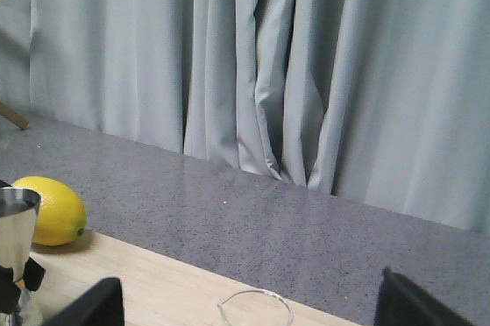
Q: Which way must the camera pan, left or right, for the lemon located at (61, 219) to leave the frame without ever passing the middle?
A: right
Q: Say someone nudges the jigger located at (9, 206) straight away from the middle of the picture. Would it slide left or right?
A: left
